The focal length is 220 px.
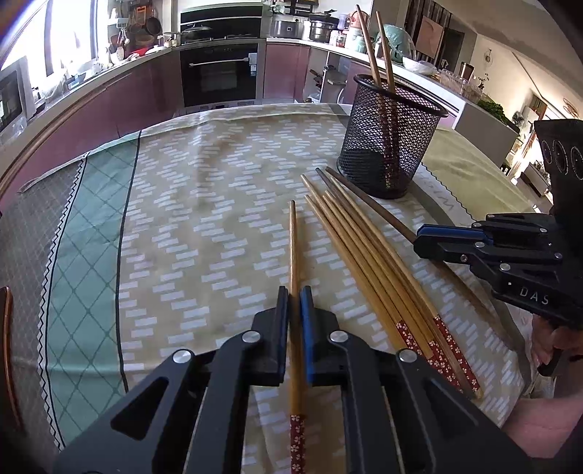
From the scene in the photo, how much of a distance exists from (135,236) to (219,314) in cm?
9.3

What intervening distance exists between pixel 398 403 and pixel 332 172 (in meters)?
0.196

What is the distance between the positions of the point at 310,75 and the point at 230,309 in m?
2.120

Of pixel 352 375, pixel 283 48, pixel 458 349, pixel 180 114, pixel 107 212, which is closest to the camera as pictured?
pixel 352 375

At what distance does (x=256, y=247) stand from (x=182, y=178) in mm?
102

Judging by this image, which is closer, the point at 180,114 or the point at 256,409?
the point at 256,409

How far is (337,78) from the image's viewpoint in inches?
50.86

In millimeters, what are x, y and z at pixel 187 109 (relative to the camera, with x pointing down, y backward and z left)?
(-1275, -1830, 1062)

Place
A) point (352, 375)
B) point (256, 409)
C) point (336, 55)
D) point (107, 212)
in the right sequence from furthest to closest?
point (336, 55) → point (107, 212) → point (256, 409) → point (352, 375)

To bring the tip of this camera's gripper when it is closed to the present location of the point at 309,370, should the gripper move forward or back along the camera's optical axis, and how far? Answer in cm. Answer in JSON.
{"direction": "back", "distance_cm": 6.3}

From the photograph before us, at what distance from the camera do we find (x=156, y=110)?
1.248m

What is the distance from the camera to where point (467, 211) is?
0.674 ft

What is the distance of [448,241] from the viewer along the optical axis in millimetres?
123

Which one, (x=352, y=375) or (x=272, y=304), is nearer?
(x=352, y=375)

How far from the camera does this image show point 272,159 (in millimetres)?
213

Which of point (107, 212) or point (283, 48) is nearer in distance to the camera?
point (107, 212)

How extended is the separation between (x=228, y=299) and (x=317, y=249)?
67mm

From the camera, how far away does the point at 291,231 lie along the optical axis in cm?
15.5

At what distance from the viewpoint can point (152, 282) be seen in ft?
0.399

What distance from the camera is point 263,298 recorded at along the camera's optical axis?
12.7cm

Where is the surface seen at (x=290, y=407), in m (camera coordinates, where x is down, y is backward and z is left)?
(0.086, -0.090, 0.001)

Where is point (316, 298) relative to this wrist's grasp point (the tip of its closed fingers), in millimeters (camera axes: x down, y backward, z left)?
(3, 0, -14)

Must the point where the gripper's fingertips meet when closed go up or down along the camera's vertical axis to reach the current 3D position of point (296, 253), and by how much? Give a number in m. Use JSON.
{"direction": "up", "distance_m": 0.023}

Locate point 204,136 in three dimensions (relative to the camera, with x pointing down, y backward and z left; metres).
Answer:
(-0.110, -0.218, 0.098)

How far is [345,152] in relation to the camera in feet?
0.655

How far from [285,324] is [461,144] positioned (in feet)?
1.660

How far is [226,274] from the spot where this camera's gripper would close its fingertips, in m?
0.042
